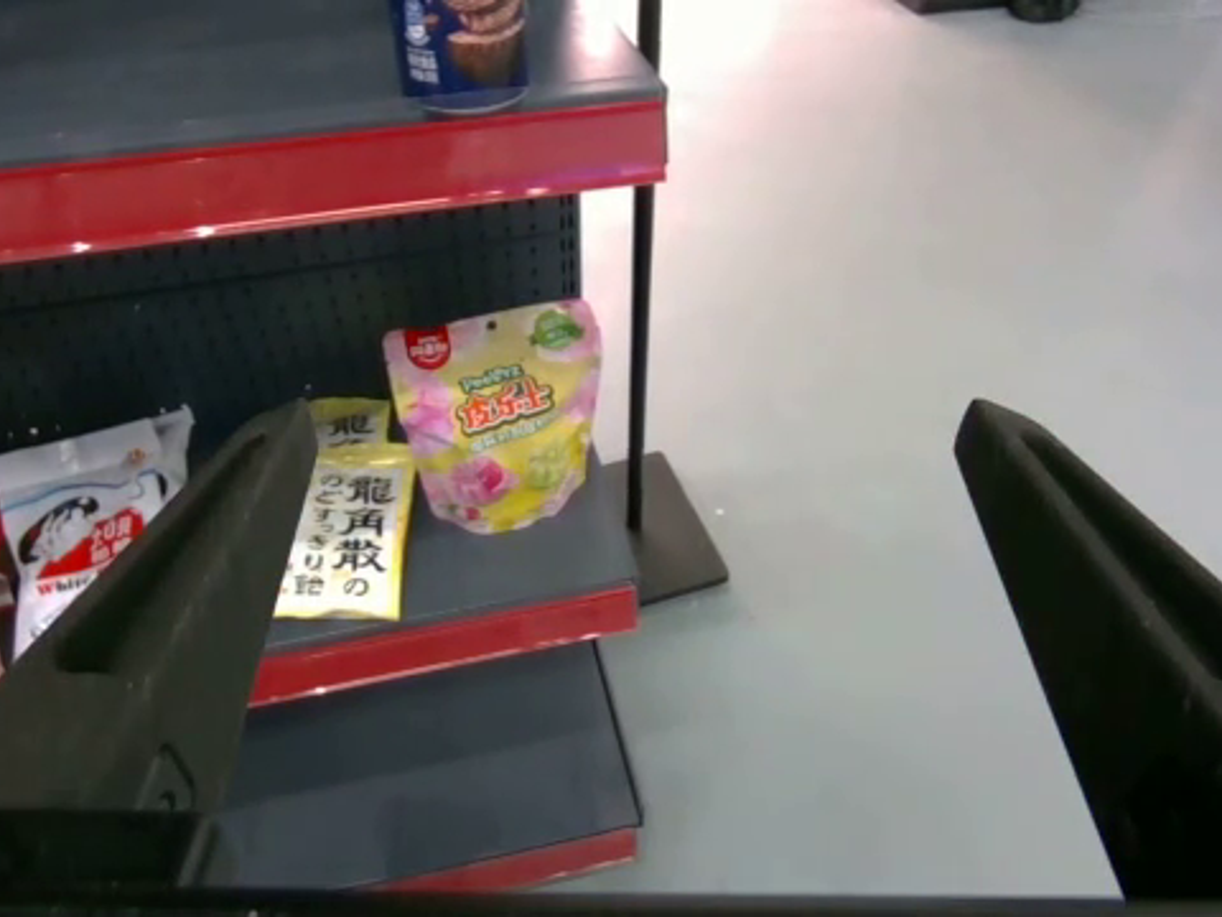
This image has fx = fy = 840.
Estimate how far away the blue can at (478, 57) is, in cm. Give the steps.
Real size ≈ 5.8 cm
Endpoints: (400, 57), (525, 57)
Apparent size = 525 − 400 = 125 px
Depth = focal length × real size / apparent size = 840 × 5.8 / 125 = 39.0 cm
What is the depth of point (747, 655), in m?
1.30
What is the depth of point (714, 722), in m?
1.22
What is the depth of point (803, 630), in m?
1.33
